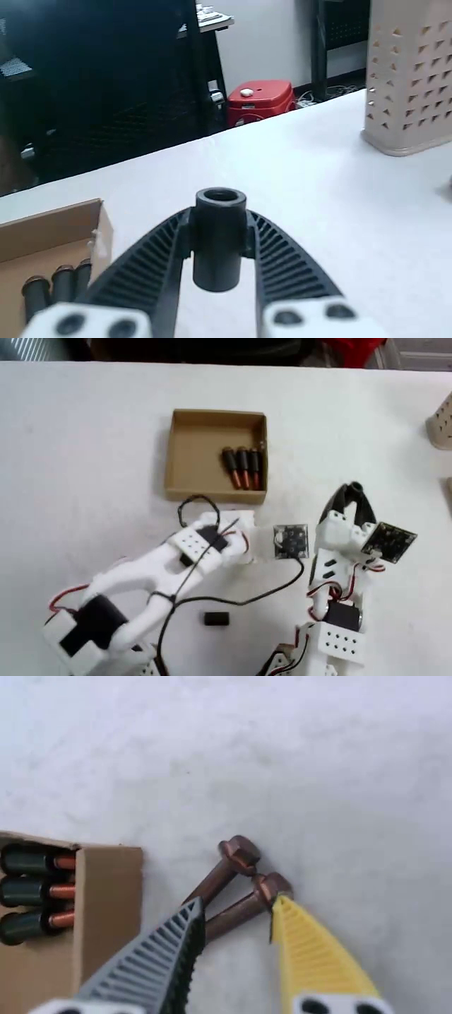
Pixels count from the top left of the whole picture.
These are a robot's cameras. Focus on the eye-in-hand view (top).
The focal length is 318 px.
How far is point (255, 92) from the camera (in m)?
1.22
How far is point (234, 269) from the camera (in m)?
0.12
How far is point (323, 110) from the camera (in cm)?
42.7
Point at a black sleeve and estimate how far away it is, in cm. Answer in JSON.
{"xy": [219, 211], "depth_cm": 11.7}
